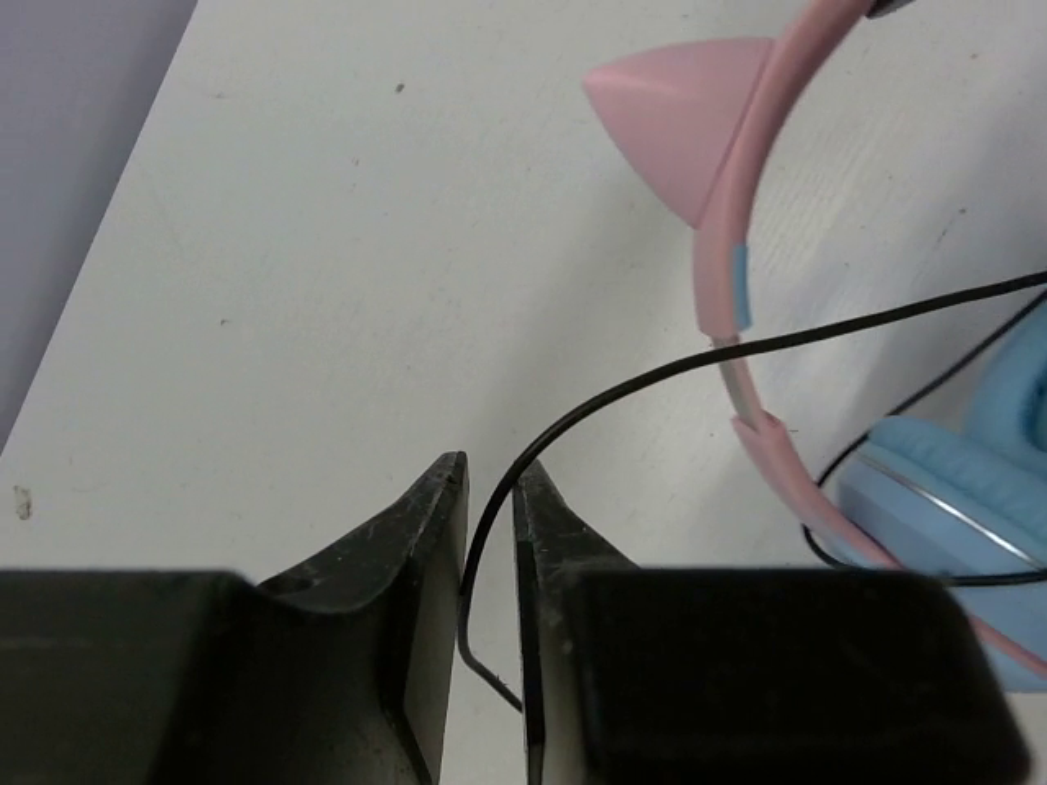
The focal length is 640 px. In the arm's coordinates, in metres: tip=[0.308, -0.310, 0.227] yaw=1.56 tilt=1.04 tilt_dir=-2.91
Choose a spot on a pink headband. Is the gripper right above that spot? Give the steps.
Pink headband: pixel (696, 113)
Spot straight below the gripper: (655, 467)
Offset right in the image ≈ 0.047 m
Offset up in the image ≈ 0.089 m
Image right, in the arm's axes = (cos(yaw), sin(yaw)) = (cos(1.56), sin(1.56)) = (0.011, 1.000)
Image up, in the arm's axes = (-sin(yaw), cos(yaw)) = (-1.000, 0.011)
Move = offset right × image right + offset up × image up = 0.047 × (0.011, 1.000) + 0.089 × (-1.000, 0.011) = (-0.088, 0.048) m
Goal = tip + move = (0.308, -0.310) + (-0.088, 0.048) = (0.220, -0.262) m
Distance to move = √((-0.088)² + 0.048²) = 0.100 m
Lined up (within 0.02 m)? 0.100 ≥ 0.02, so no
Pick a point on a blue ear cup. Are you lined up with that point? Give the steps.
Blue ear cup: pixel (933, 494)
Spot straight below the gripper: (655, 467)
Offset right in the image ≈ 0.101 m
Offset up in the image ≈ -0.007 m
Image right, in the arm's axes = (cos(yaw), sin(yaw)) = (cos(1.56), sin(1.56)) = (0.011, 1.000)
Image up, in the arm's axes = (-sin(yaw), cos(yaw)) = (-1.000, 0.011)
Move = offset right × image right + offset up × image up = 0.101 × (0.011, 1.000) + (-0.007) × (-1.000, 0.011) = (0.008, 0.101) m
Goal = tip + move = (0.308, -0.310) + (0.008, 0.101) = (0.316, -0.209) m
Distance to move = √(0.008² + 0.101²) = 0.101 m
Lined up (within 0.02 m)? 0.101 ≥ 0.02, so no
